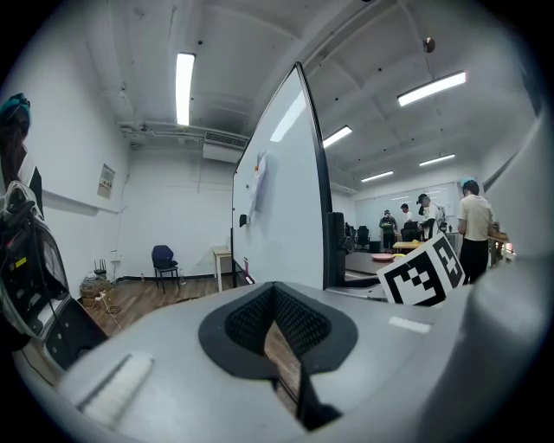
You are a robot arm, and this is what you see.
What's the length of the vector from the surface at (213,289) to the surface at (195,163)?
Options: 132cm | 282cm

282cm

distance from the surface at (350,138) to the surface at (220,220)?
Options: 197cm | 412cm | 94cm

412cm

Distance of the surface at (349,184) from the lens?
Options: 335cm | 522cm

522cm

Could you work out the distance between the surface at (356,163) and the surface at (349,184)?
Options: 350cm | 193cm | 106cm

106cm

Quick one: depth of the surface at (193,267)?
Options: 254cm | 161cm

254cm

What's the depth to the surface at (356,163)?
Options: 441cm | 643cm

441cm

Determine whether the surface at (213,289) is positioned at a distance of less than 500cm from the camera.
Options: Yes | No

Yes

